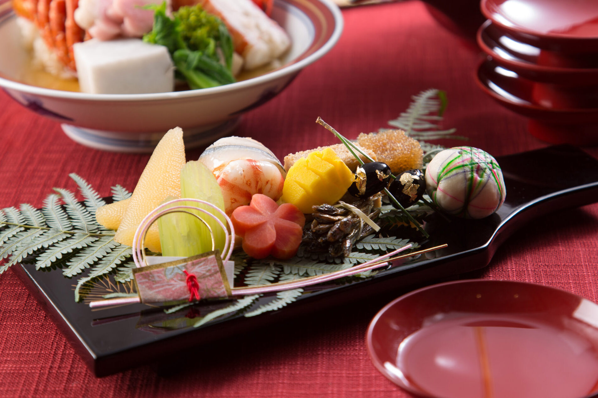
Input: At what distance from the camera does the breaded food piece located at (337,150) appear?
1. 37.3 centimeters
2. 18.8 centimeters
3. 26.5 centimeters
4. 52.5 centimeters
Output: 1.
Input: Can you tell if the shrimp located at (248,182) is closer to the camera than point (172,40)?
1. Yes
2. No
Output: 1.
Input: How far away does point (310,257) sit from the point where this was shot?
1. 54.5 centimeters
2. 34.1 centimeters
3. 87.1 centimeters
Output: 2.
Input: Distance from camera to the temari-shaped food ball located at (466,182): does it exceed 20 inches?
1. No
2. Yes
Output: 1.
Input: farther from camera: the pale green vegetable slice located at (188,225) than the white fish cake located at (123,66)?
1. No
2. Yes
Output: 1.
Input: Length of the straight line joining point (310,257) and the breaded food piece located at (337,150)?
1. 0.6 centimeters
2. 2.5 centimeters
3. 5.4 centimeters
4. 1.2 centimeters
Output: 3.
